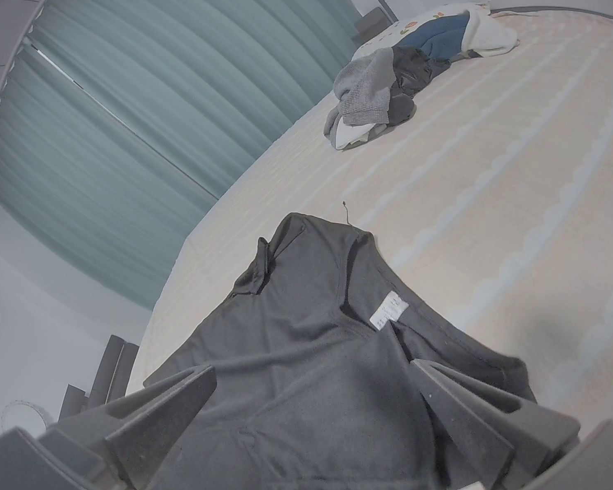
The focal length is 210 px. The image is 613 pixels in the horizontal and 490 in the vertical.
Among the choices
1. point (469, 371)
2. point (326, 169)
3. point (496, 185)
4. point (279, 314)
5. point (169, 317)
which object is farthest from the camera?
point (169, 317)

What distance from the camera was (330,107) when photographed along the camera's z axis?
0.79m

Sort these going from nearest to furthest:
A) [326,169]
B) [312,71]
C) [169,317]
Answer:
[326,169] < [169,317] < [312,71]

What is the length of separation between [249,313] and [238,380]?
9.4 centimetres

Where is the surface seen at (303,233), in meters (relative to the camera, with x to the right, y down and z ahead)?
(-0.005, -0.017, 0.325)

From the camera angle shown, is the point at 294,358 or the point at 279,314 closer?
the point at 294,358

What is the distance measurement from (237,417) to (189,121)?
1677mm

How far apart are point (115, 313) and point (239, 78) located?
2.47 metres

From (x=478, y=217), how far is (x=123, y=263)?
250.4 cm

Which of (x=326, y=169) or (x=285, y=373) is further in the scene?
(x=326, y=169)

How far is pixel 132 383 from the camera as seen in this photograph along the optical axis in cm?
56.0

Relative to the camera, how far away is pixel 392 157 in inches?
11.35

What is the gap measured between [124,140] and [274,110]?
1131 mm

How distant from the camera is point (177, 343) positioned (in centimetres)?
43.6

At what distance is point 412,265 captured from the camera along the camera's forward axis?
0.577 ft

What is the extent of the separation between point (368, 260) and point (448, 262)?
3.00 inches

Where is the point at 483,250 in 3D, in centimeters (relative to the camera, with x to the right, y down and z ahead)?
(13.8, 0.2, 13.7)

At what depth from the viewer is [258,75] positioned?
3.945 feet

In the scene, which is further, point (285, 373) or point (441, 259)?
point (285, 373)

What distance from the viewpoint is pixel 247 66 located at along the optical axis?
1.16 metres

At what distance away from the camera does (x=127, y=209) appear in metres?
1.46

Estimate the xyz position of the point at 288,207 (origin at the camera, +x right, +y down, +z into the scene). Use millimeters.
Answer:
(-36, -75, 426)

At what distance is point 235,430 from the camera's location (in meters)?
0.17
